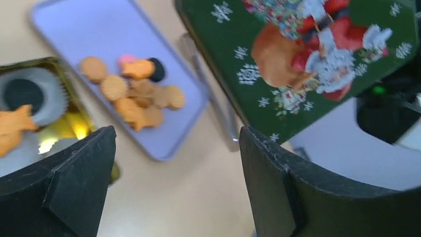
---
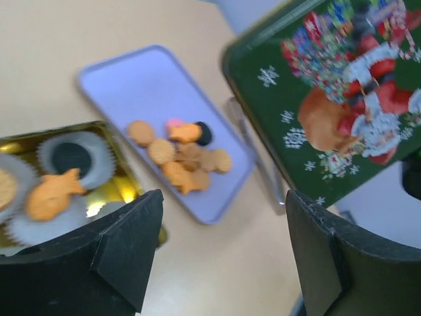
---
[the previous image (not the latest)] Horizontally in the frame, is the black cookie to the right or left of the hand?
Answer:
left
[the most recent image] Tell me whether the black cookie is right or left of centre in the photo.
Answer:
left
